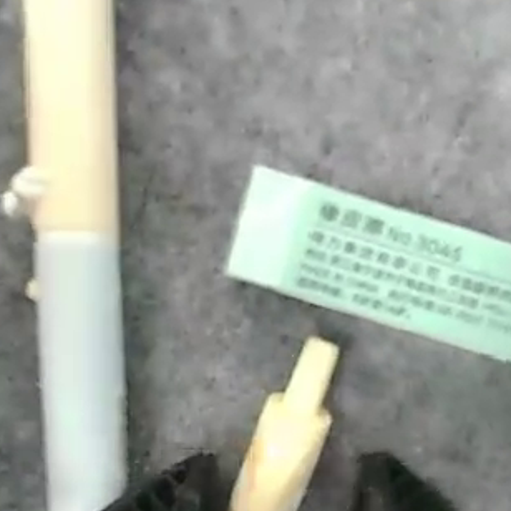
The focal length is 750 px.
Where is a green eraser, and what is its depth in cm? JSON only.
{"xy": [321, 244], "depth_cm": 10.5}
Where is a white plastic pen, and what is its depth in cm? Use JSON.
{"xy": [65, 189], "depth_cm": 10.7}
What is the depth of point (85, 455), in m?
0.114
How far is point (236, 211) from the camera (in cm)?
11.8
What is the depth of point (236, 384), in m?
0.121
